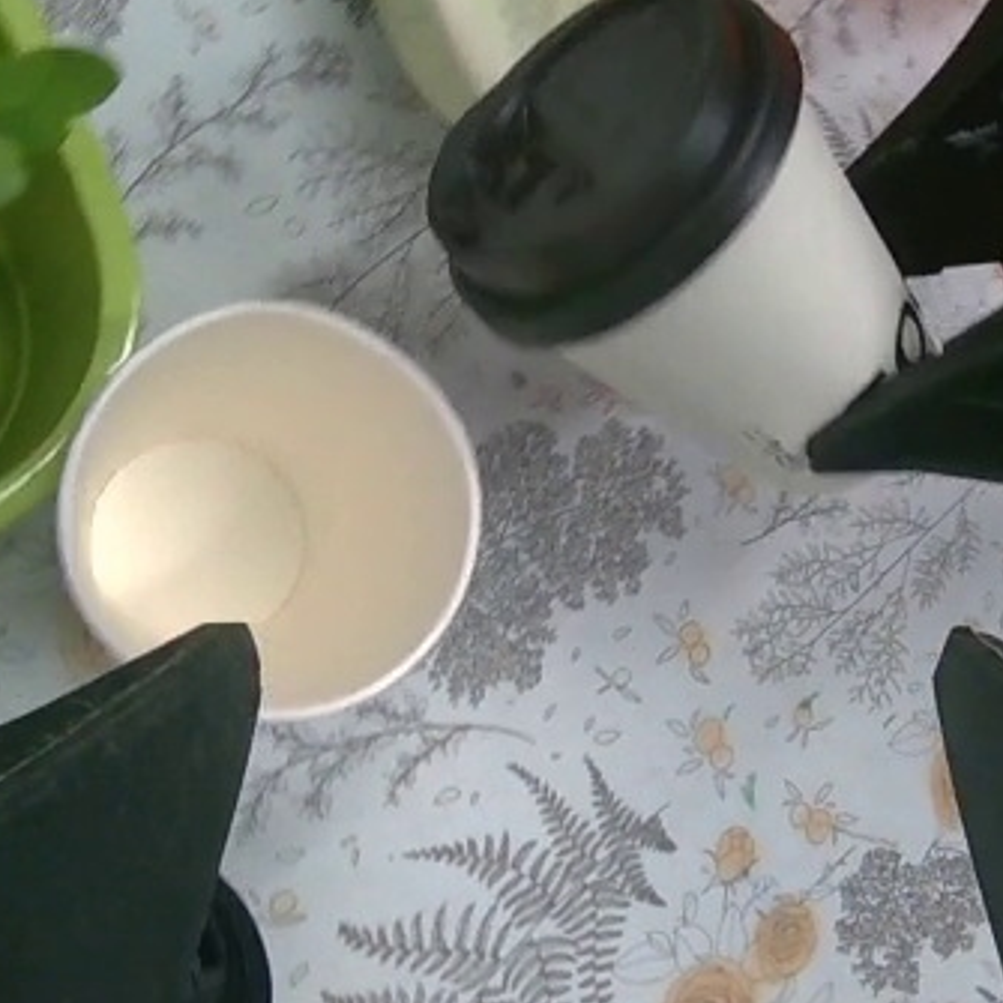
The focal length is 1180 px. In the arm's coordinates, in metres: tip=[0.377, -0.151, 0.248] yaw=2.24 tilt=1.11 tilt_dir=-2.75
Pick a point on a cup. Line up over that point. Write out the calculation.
Cup: pixel (267, 471)
Where the gripper would land: (332, 673)
Error right in the picture: about 0.005 m, after correcting for the viewing angle (in raw pixels, the point is left of the landing spot)
Error up in the picture: about 0.061 m
Picture right, in the arm's axes = (cos(yaw), sin(yaw)) = (cos(2.24), sin(2.24)) = (-0.620, 0.784)
Picture up, in the arm's axes = (-sin(yaw), cos(yaw)) = (-0.784, -0.620)
Move = error right * picture right + error up * picture up = 0.005 * (-0.620, 0.784) + 0.061 * (-0.784, -0.620) = (-0.051, -0.034) m
New position = tip + move = (0.377, -0.151) + (-0.051, -0.034) = (0.326, -0.185) m
Distance to move = sqrt((-0.051)^2 + (-0.034)^2) = 0.061 m
Already lined up (within 0.02 m)? 0.061 >= 0.02, so no
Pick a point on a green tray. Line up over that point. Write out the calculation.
Green tray: pixel (64, 279)
Where the gripper would land: (332, 673)
Error right in the picture: about -0.056 m
Error up in the picture: about 0.093 m
Picture right, in the arm's axes = (cos(yaw), sin(yaw)) = (cos(2.24), sin(2.24)) = (-0.620, 0.784)
Picture up, in the arm's axes = (-sin(yaw), cos(yaw)) = (-0.784, -0.620)
Move = error right * picture right + error up * picture up = -0.056 * (-0.620, 0.784) + 0.093 * (-0.784, -0.620) = (-0.038, -0.102) m
New position = tip + move = (0.377, -0.151) + (-0.038, -0.102) = (0.339, -0.253) m
Distance to move = sqrt((-0.038)^2 + (-0.102)^2) = 0.109 m
Already lined up (within 0.02 m)? 0.109 >= 0.02, so no
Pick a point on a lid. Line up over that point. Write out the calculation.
Lid: pixel (594, 181)
Where the gripper would land: (332, 673)
Error right in the picture: about 0.032 m
Error up in the picture: about 0.096 m
Picture right, in the arm's axes = (cos(yaw), sin(yaw)) = (cos(2.24), sin(2.24)) = (-0.620, 0.784)
Picture up, in the arm's axes = (-sin(yaw), cos(yaw)) = (-0.784, -0.620)
Move = error right * picture right + error up * picture up = 0.032 * (-0.620, 0.784) + 0.096 * (-0.784, -0.620) = (-0.095, -0.034) m
New position = tip + move = (0.377, -0.151) + (-0.095, -0.034) = (0.282, -0.185) m
Distance to move = sqrt((-0.095)^2 + (-0.034)^2) = 0.101 m
Already lined up (within 0.02 m)? 0.101 >= 0.02, so no
